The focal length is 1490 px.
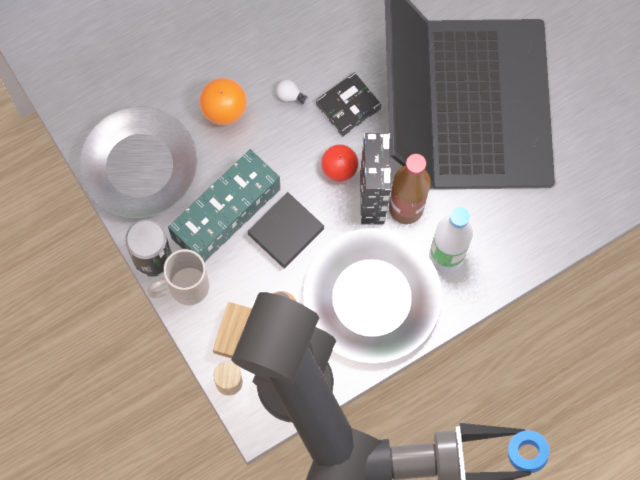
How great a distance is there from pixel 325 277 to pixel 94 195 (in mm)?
413

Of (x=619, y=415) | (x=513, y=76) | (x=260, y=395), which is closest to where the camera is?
(x=260, y=395)

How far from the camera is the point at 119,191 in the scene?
2523 mm

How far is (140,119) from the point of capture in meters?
2.549

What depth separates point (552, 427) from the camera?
122.31 inches

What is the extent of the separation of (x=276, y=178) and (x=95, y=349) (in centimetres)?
85.8

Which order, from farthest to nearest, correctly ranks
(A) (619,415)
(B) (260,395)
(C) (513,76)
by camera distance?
(A) (619,415), (C) (513,76), (B) (260,395)

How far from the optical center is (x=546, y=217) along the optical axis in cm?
252.3

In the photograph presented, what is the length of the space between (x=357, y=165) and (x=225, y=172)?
224 millimetres

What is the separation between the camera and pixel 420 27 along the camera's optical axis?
256.2cm

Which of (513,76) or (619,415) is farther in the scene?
(619,415)

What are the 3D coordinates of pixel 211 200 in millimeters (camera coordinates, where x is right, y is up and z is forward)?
(-179, 65, 2450)

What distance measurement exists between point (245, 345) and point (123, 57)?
28.32 inches

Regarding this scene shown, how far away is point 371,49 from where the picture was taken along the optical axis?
8.544 feet

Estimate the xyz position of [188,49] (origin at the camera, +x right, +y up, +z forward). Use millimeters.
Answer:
(-230, 333, 2601)

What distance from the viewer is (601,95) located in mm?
2585

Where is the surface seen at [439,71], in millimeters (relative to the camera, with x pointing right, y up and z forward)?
(207, 293, 2581)

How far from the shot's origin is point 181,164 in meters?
2.532

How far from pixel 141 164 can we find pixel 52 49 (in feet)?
0.879

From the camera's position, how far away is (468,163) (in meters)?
2.534

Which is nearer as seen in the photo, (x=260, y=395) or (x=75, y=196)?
(x=260, y=395)

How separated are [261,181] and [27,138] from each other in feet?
3.233
